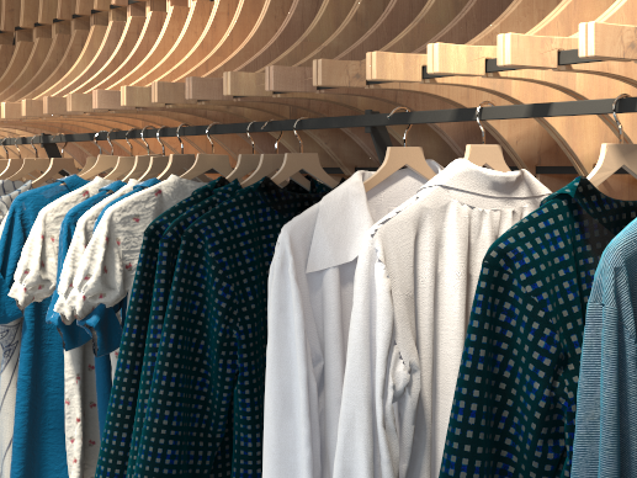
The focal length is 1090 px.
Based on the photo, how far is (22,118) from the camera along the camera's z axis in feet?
12.4

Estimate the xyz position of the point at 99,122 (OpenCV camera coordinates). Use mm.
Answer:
(-785, -420, 3956)

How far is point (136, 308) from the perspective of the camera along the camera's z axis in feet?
8.40

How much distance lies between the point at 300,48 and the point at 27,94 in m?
2.05

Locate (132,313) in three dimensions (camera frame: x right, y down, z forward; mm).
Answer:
(-426, 169, 2563)

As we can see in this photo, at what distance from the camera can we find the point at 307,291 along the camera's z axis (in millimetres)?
2144

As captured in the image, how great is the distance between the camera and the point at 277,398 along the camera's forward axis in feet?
6.94

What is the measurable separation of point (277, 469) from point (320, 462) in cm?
12

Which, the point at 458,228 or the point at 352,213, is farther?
the point at 352,213

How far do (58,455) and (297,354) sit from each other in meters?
1.49

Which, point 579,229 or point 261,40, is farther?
point 261,40

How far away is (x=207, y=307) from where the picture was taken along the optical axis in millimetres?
2452

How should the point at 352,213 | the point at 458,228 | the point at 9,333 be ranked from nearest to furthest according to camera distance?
the point at 458,228 < the point at 352,213 < the point at 9,333

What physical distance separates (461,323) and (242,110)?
4.59 ft

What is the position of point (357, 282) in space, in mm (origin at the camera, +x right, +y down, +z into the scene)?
(70, 76, 1919)

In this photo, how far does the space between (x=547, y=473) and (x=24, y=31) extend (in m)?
4.71

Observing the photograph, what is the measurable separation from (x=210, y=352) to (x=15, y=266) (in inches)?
39.0

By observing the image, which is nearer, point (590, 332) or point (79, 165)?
point (590, 332)

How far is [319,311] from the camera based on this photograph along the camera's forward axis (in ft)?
7.16

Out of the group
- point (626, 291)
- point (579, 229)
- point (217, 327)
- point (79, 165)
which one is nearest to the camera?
point (626, 291)

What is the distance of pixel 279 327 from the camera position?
2.12 metres

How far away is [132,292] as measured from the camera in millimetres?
2573

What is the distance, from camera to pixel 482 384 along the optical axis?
1.65 m
